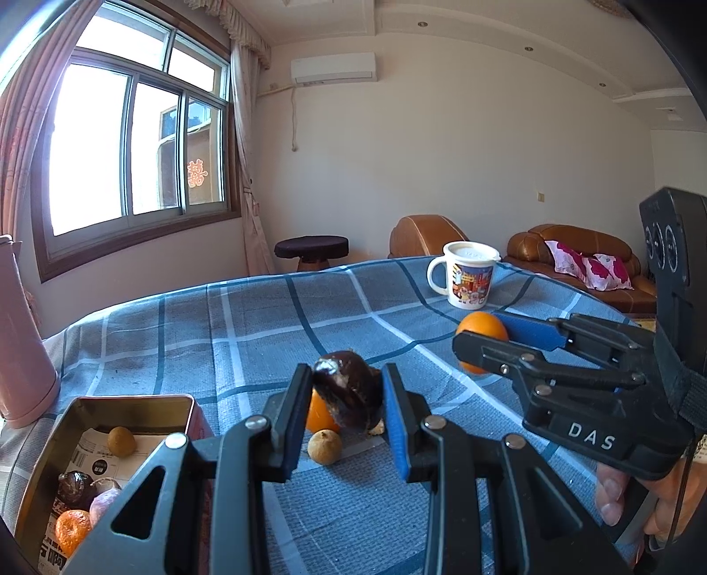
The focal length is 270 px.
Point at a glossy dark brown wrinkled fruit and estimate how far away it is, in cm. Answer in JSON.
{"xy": [349, 386], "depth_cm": 10.7}
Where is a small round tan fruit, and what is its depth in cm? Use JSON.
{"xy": [325, 444], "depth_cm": 17.0}
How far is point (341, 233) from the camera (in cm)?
245.4
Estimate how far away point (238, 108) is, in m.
1.67
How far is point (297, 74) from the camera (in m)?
1.80
